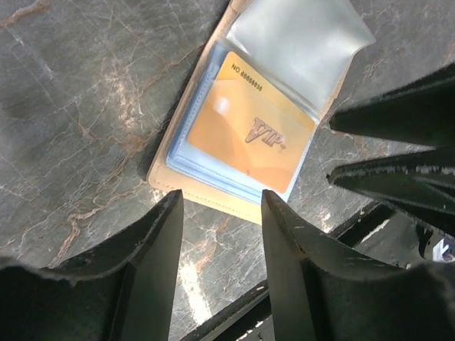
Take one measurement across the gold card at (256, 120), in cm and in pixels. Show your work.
True span ≈ 5.3 cm
Endpoints: (232, 166), (275, 88)
Span in pixels = √((275 − 232)² + (166 − 88)²) = 89 px
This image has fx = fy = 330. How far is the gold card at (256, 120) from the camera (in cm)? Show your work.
Depth = focal length × true span / span in pixels = 330 × 5.3 / 89 = 19.7 cm
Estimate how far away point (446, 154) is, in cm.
13.5
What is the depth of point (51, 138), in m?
0.15
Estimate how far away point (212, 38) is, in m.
0.18
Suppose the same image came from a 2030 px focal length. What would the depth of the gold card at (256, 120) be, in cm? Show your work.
Depth = focal length × true span / span in pixels = 2030 × 5.3 / 89 = 120.9 cm
